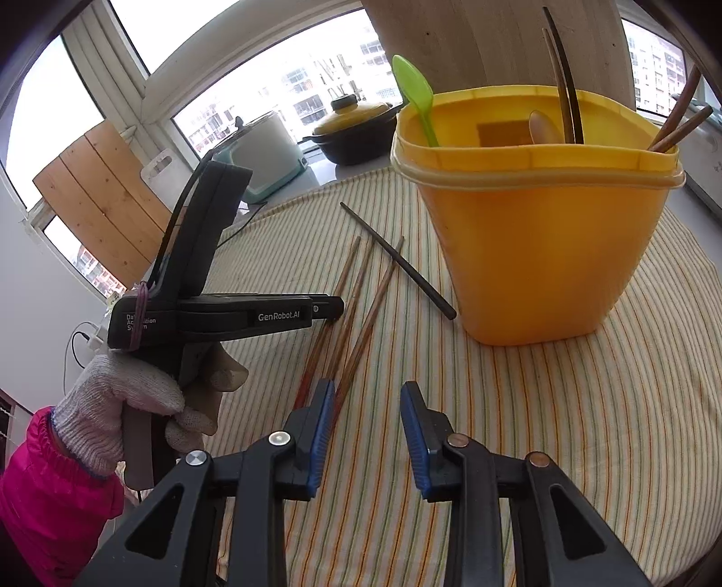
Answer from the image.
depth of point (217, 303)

123 millimeters

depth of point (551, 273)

102 millimeters

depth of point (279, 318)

152 millimeters

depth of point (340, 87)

478 millimeters

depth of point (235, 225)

479 millimeters

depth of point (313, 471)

71 millimeters

